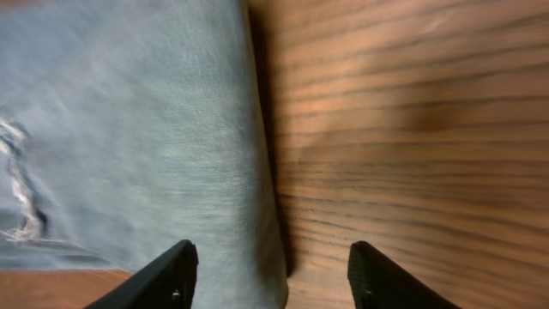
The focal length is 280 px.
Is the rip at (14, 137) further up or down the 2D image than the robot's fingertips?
up
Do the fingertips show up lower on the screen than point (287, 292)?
no
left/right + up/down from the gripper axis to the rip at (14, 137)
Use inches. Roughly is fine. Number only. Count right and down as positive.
-10, 1
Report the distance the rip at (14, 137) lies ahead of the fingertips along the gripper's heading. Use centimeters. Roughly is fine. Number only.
17
